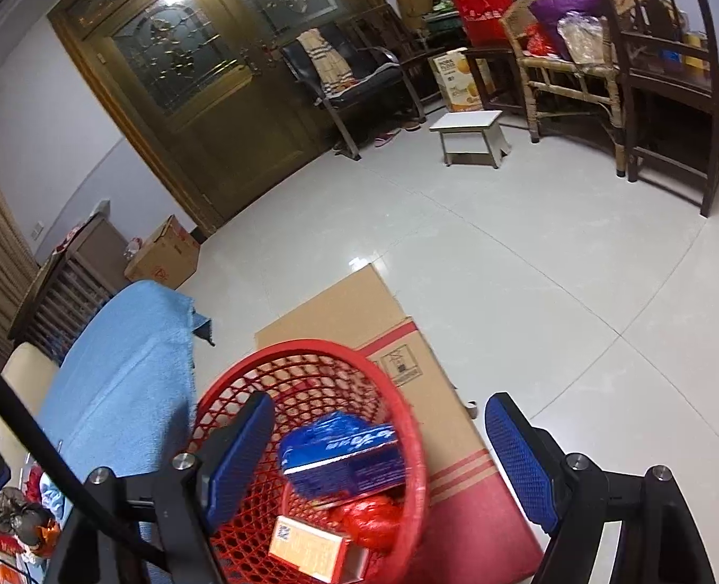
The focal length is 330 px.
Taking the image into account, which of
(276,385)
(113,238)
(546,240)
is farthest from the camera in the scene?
(113,238)

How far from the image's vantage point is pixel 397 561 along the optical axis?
0.439 feet

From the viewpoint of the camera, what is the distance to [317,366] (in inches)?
11.49

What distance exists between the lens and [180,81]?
1815 millimetres

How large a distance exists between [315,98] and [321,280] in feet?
5.519

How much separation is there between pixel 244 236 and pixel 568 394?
6.804ft

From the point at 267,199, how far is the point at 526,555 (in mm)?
2569

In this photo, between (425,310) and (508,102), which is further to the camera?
(508,102)

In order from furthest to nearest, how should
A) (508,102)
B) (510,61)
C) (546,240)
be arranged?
1. (508,102)
2. (510,61)
3. (546,240)

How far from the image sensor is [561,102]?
1.189m

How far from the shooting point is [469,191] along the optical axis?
1309mm

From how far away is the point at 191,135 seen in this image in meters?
2.085

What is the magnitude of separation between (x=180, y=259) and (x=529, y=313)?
217.0 centimetres

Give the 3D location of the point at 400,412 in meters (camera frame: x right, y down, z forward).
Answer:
(0.026, 0.077, 0.198)

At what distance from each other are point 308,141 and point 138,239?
1.610m

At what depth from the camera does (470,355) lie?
0.838 m

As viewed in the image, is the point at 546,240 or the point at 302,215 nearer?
the point at 546,240

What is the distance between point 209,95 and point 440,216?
2025mm

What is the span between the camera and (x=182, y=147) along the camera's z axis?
6.884ft

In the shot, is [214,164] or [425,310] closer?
[425,310]

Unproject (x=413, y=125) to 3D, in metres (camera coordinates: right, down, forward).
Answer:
(0.367, -1.175, 2.067)

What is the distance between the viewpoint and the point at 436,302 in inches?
39.77

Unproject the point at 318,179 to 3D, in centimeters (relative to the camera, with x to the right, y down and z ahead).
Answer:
(-29.2, -78.4, 217.0)
